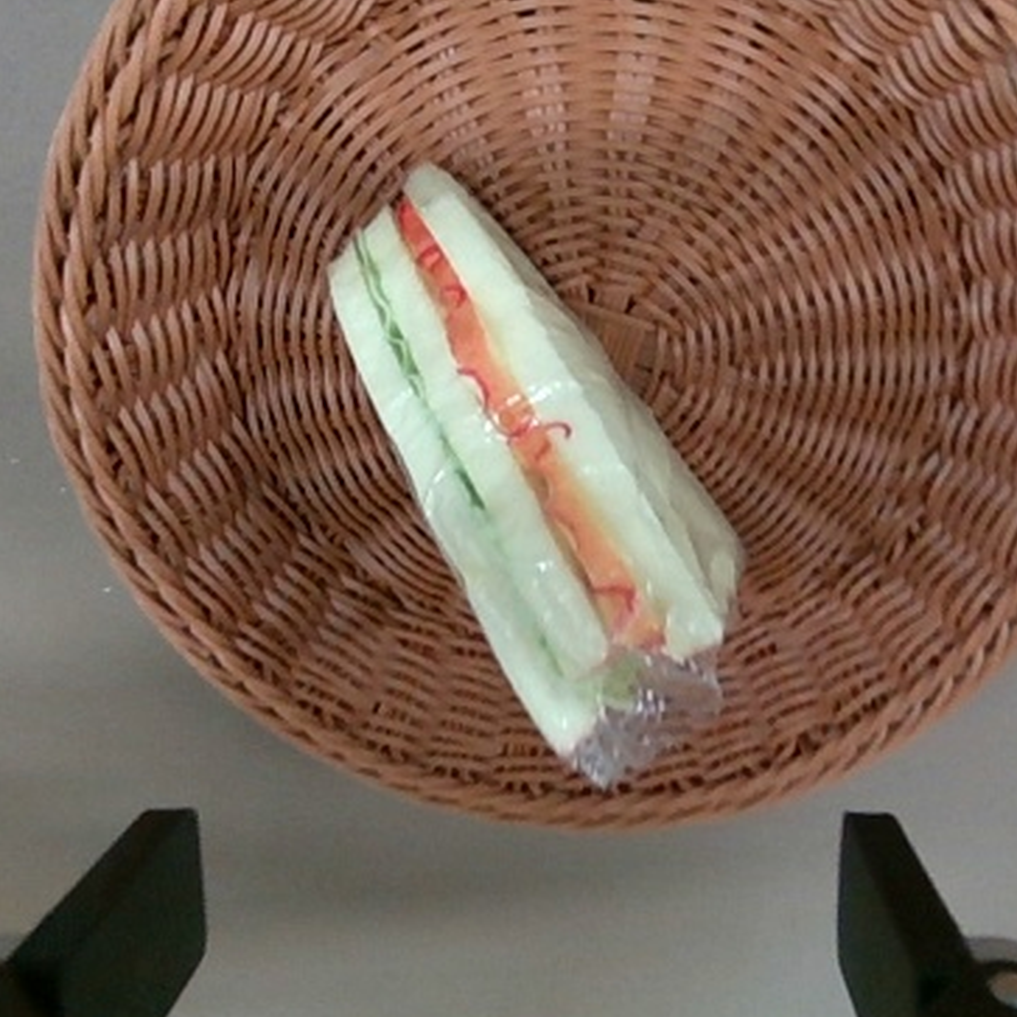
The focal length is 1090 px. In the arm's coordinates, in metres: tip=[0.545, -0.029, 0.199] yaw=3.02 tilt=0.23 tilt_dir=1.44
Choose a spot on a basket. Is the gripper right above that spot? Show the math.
Basket: at (766, 85)
Going straight down, the gripper lands at: (554, 561)
Error right in the picture ≈ 0.056 m
Error up in the picture ≈ 0.097 m
Picture right, in the arm's axes = (cos(yaw), sin(yaw)) = (cos(3.02), sin(3.02)) = (-0.993, 0.121)
Picture up, in the arm's axes = (-sin(yaw), cos(yaw)) = (-0.121, -0.993)
Move = error right × picture right + error up × picture up = 0.056 × (-0.993, 0.121) + 0.097 × (-0.121, -0.993) = (-0.067, -0.090) m
Goal = tip + move = (0.545, -0.029) + (-0.067, -0.090) = (0.478, -0.119) m
Distance to move = √((-0.067)² + (-0.090)²) = 0.112 m
Lined up (within 0.02 m)? 0.112 ≥ 0.02, so no
